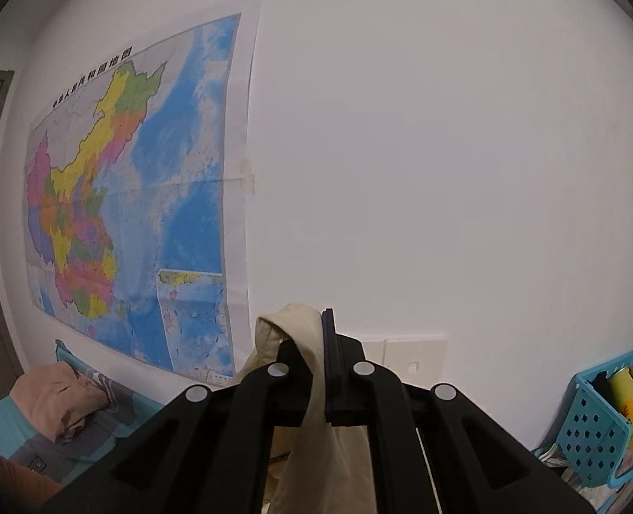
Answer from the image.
**What's the distance to pixel (426, 180) from the camera position (centimeters)? Roughly is fine.**
~28 cm

**I want to know how far pixel (262, 303) is from the camera. Report lengths in centimeters. Roughly is fine.**
~33 cm

**Of pixel (216, 326) and pixel (274, 107), which is a longer way from the camera?**
Pixel (216, 326)

